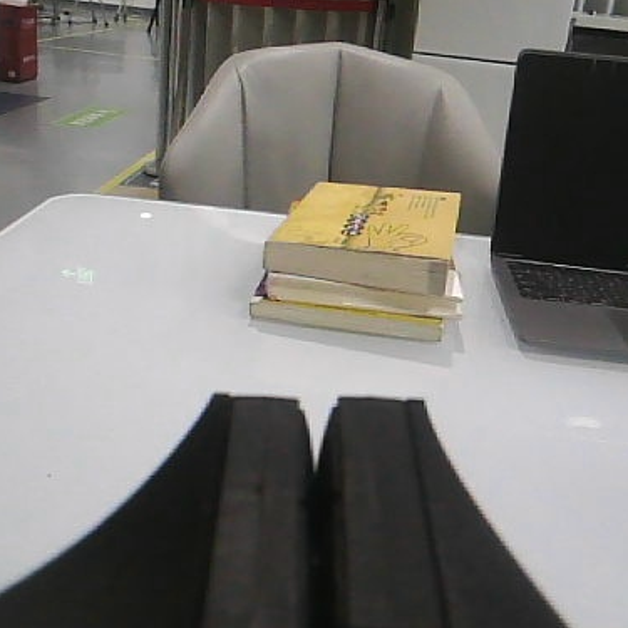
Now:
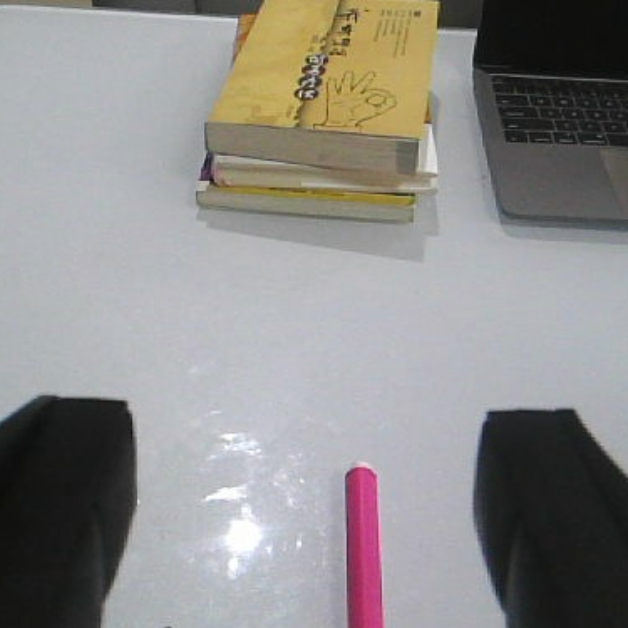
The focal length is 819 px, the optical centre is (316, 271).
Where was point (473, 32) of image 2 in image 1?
[488, 238]
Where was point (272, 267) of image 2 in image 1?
[314, 360]
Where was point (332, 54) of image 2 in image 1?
[372, 214]
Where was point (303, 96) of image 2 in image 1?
[349, 233]
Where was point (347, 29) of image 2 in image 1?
[384, 203]
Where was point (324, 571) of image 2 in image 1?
hidden
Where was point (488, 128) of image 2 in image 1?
[504, 290]
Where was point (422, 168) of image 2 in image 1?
[450, 293]
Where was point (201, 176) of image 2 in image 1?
[256, 293]
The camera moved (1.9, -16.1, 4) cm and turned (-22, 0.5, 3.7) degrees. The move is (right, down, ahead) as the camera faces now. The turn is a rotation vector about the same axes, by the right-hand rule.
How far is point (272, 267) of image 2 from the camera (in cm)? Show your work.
Same point in image 1: (314, 360)
Lens distortion: small
Without the rotation = (314, 360) rotated by (22, -0.5, -3.7) degrees = (302, 40)
Disparity in y = 40 - 267 = -227 px
Pixels from centre = 40 - 271 = -231 px
Depth = (focal length × move down - pixels from centre × move ahead) / disparity = (819 × (-16.1) - (-231) × 4) / (-227) = (-13185.9 - (-924)) / (-227) = -12261.9 / (-227) = 54.0 cm
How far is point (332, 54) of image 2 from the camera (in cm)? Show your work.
Same point in image 1: (372, 214)
Lens distortion: small
Without the rotation = (372, 214) rotated by (22, -0.5, -3.7) degrees = (355, -132)
Disparity in y = -132 - 54 = -186 px
Pixels from centre = -132 - 271 = -403 px
Depth = (focal length × move down - pixels from centre × move ahead) / disparity = (819 × (-16.1) - (-403) × 4) / (-186) = (-13185.9 - (-1612)) / (-186) = -11573.9 / (-186) = 62.2 cm
